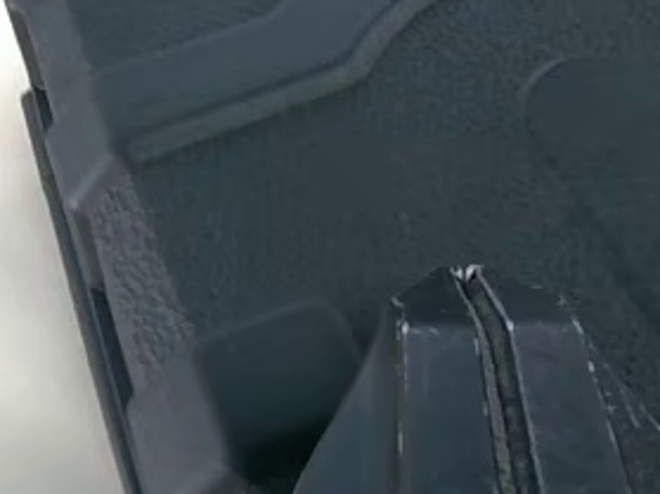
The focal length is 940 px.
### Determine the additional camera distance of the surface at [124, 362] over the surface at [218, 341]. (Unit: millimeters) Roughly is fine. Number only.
24

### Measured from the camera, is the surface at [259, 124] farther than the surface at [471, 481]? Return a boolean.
true

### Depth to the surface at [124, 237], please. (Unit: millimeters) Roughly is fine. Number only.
123

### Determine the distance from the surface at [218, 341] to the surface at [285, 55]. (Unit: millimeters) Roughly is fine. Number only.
47

